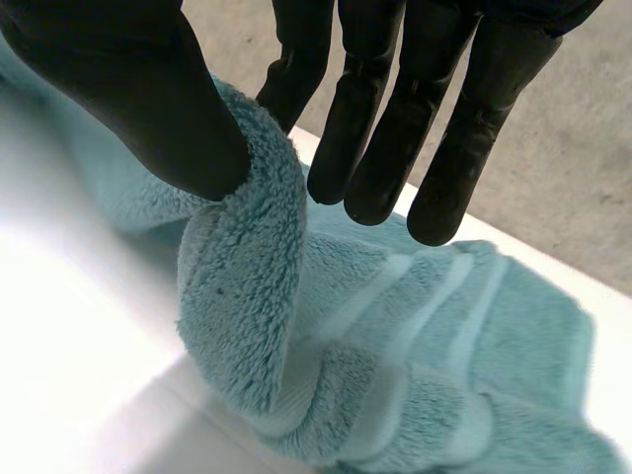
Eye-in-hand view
depth to pixel (619, 129) = 50.8 cm.
pixel (548, 249) depth = 58.4 cm.
pixel (515, 218) depth value = 59.2 cm.
estimated depth of pixel (481, 214) = 61.1 cm.
